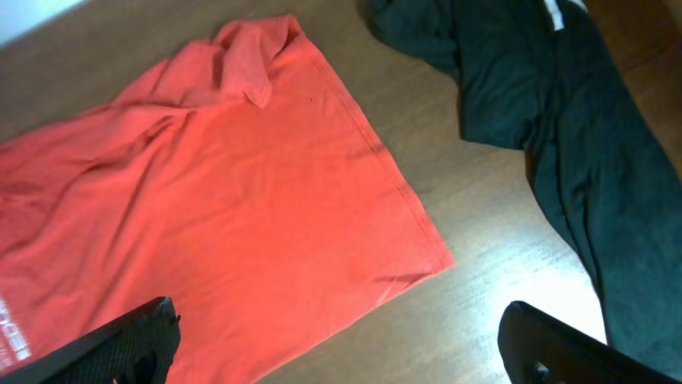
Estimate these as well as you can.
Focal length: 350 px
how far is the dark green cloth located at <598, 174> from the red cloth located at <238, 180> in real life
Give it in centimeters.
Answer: 44.7 centimetres
